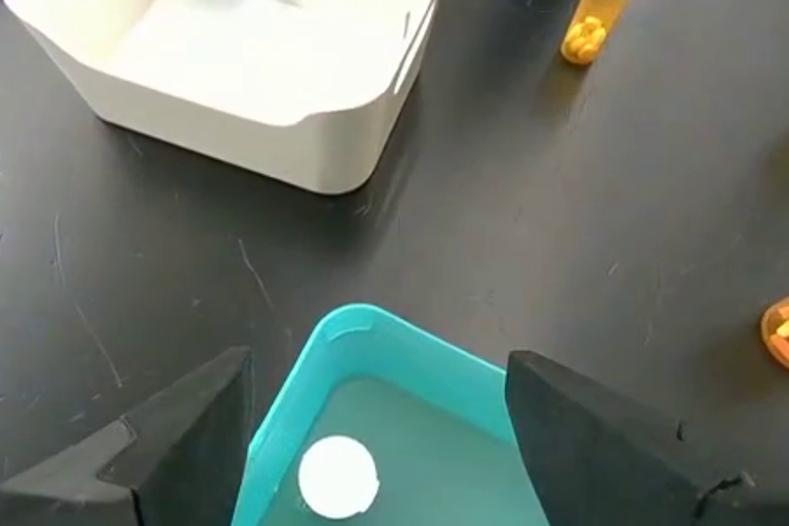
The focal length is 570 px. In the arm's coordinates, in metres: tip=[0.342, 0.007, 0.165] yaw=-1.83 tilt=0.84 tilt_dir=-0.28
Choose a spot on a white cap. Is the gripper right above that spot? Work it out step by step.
White cap: pixel (339, 484)
Going straight down, the gripper lands at: (353, 468)
Offset right in the image ≈ -0.005 m
Offset up in the image ≈ -0.006 m
Image right, in the arm's axes = (cos(yaw), sin(yaw)) = (cos(-1.83), sin(-1.83)) = (-0.256, -0.967)
Image up, in the arm's axes = (-sin(yaw), cos(yaw)) = (0.967, -0.256)
Move = offset right × image right + offset up × image up = -0.005 × (-0.256, -0.967) + (-0.006) × (0.967, -0.256) = (-0.005, 0.006) m
Target = tip + move = (0.342, 0.007) + (-0.005, 0.006) = (0.337, 0.013) m
Distance to move = √((-0.005)² + 0.006²) = 0.008 m
Lined up (within 0.02 m)? 0.008 < 0.02, so yes
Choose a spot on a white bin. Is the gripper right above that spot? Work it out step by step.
White bin: pixel (239, 51)
Going straight down, the gripper lands at: (353, 468)
Offset right in the image ≈ -0.066 m
Offset up in the image ≈ 0.254 m
Image right, in the arm's axes = (cos(yaw), sin(yaw)) = (cos(-1.83), sin(-1.83)) = (-0.256, -0.967)
Image up, in the arm's axes = (-sin(yaw), cos(yaw)) = (0.967, -0.256)
Move = offset right × image right + offset up × image up = -0.066 × (-0.256, -0.967) + 0.254 × (0.967, -0.256) = (0.263, -0.001) m
Target = tip + move = (0.342, 0.007) + (0.263, -0.001) = (0.605, 0.006) m
Distance to move = √(0.263² + (-0.001)²) = 0.263 m
Lined up (within 0.02 m)? 0.263 ≥ 0.02, so no
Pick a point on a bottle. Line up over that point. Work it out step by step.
Bottle: pixel (593, 25)
Going straight down, the gripper lands at: (353, 468)
Offset right in the image ≈ 0.141 m
Offset up in the image ≈ 0.243 m
Image right, in the arm's axes = (cos(yaw), sin(yaw)) = (cos(-1.83), sin(-1.83)) = (-0.256, -0.967)
Image up, in the arm's axes = (-sin(yaw), cos(yaw)) = (0.967, -0.256)
Move = offset right × image right + offset up × image up = 0.141 × (-0.256, -0.967) + 0.243 × (0.967, -0.256) = (0.199, -0.199) m
Target = tip + move = (0.342, 0.007) + (0.199, -0.199) = (0.541, -0.192) m
Distance to move = √(0.199² + (-0.199)²) = 0.281 m
Lined up before moving (within 0.02 m)? 0.281 ≥ 0.02, so no
